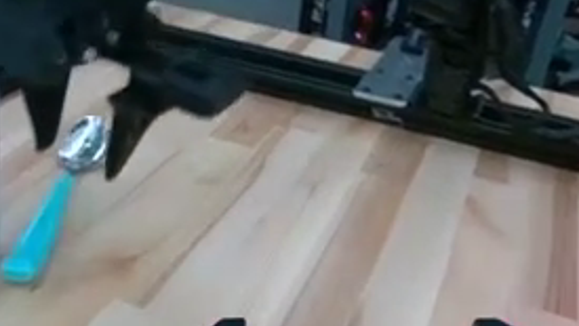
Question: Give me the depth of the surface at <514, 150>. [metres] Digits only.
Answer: 0.609

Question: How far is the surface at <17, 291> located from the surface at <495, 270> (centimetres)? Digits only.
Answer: 30.3

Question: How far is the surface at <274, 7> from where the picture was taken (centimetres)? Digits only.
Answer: 367.0

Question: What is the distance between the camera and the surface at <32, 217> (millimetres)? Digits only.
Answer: 449

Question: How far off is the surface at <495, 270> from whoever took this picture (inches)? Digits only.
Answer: 17.9

